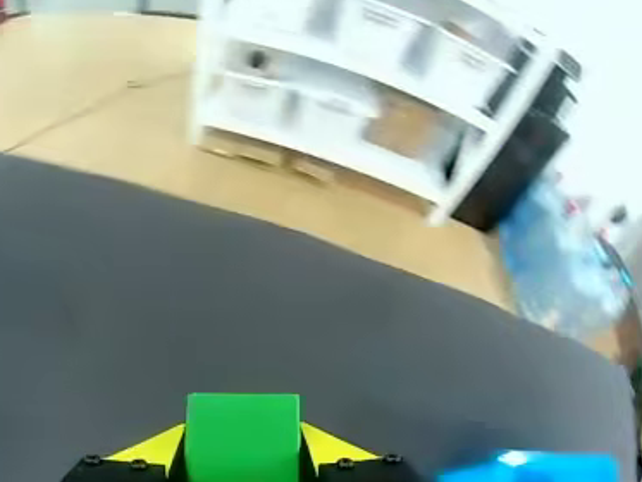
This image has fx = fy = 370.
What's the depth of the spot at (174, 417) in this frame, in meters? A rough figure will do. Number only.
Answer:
0.19
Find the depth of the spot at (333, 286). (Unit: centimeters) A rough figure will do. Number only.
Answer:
28
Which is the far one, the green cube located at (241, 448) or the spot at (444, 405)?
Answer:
spot at (444, 405)
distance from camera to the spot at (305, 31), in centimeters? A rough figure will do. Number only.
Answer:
113
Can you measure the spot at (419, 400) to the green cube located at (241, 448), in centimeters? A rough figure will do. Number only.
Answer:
19
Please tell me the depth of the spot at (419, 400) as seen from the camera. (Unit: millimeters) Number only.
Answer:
245
